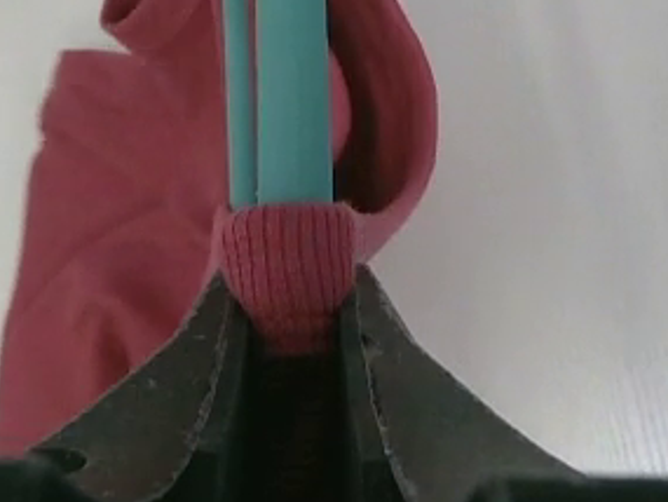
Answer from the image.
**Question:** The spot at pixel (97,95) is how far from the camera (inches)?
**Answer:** 20.1 inches

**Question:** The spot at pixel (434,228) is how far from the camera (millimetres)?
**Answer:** 483 millimetres

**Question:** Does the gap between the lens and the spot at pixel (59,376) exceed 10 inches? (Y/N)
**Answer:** Y

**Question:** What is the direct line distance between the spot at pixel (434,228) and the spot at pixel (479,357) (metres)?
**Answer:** 0.069 metres

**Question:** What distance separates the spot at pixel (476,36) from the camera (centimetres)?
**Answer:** 49.9 centimetres

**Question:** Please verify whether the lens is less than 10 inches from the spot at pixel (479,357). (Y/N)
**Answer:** N

